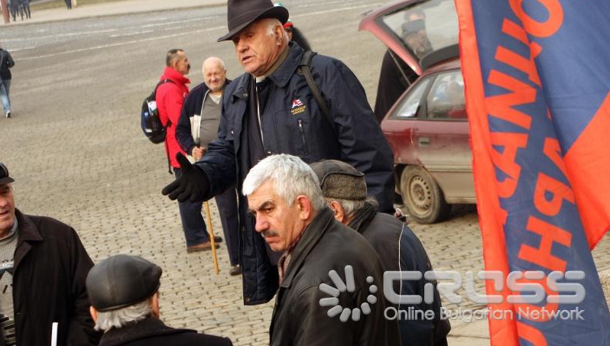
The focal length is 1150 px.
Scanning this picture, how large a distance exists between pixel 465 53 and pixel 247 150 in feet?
6.30

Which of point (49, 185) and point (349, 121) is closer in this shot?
point (349, 121)

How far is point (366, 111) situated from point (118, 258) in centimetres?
199

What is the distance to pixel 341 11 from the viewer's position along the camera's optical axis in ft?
117

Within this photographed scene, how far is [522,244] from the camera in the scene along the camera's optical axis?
3.98 m

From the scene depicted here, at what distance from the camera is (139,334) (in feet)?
12.3

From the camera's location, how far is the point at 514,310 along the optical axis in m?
4.04

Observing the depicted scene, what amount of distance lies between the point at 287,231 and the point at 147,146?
1541cm

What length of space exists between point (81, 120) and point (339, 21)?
11.1 metres

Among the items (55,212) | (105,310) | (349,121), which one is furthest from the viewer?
(55,212)

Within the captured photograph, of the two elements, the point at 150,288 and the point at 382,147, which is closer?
the point at 150,288

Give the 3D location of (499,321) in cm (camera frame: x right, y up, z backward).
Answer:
(69, -52, -408)

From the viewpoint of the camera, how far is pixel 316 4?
130 feet

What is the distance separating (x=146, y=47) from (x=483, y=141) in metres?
32.2

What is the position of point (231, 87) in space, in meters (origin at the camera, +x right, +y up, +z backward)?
(-0.38, 0.45, -6.02)

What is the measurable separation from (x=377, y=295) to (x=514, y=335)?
0.53 metres

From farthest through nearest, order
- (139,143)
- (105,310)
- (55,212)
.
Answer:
(139,143)
(55,212)
(105,310)

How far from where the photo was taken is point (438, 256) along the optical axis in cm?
1023

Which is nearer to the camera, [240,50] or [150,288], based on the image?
[150,288]

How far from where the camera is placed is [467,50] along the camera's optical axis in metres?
4.13

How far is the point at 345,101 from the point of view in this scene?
219 inches

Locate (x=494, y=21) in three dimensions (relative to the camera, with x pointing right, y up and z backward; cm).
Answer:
(69, 55, -419)

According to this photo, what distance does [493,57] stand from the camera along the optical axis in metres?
4.13
